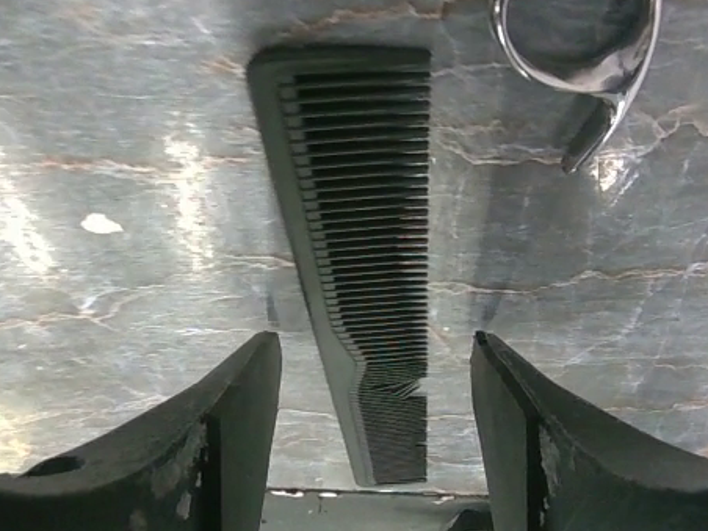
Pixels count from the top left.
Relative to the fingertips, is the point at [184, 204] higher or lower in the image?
higher

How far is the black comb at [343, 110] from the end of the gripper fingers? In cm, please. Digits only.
6.6

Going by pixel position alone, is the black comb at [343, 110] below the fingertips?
no

